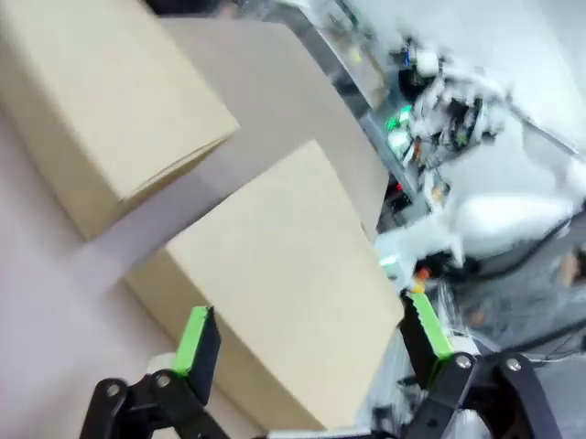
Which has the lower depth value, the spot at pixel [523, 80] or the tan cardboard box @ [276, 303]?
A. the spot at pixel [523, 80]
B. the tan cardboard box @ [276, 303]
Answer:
B.
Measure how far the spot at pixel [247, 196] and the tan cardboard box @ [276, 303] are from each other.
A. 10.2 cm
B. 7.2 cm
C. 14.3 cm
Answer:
A.
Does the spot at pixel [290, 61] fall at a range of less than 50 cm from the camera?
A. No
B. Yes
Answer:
A.
